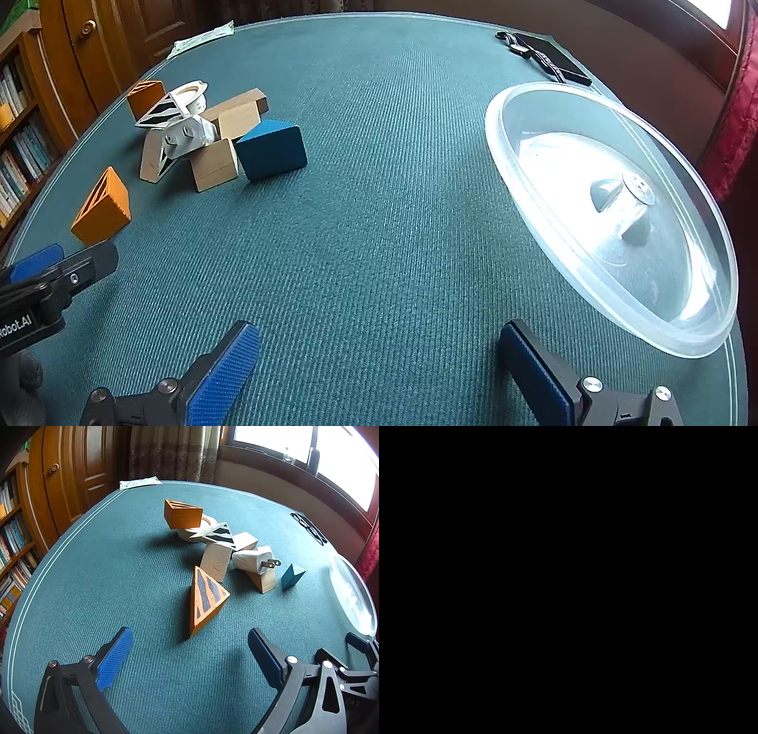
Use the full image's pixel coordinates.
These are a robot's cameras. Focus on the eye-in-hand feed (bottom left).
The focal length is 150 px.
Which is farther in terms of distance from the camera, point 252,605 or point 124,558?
point 124,558

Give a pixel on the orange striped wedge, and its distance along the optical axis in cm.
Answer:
(206, 597), 11.3 cm

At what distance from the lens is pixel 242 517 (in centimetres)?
28.1

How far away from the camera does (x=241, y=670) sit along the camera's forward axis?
0.340 ft

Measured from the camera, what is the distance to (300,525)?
13.57 inches

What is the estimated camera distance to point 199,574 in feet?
0.418

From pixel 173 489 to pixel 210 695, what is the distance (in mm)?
473

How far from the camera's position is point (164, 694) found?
0.088 m

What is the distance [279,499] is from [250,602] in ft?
2.583

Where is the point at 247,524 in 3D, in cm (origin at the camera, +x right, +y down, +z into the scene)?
(12.0, -12.9, 26.5)

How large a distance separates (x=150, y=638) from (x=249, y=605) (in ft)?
0.341

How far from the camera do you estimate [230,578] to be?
0.166 m

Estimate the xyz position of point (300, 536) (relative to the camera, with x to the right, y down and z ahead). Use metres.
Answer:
(0.291, -0.131, 0.286)

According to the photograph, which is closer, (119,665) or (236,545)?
(119,665)

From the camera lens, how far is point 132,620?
0.123 m

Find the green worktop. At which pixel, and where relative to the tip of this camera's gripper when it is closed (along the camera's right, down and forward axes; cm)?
[106,572], offset (-9.8, -5.2, 2.2)

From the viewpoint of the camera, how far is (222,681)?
97 mm

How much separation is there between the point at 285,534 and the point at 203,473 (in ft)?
2.372
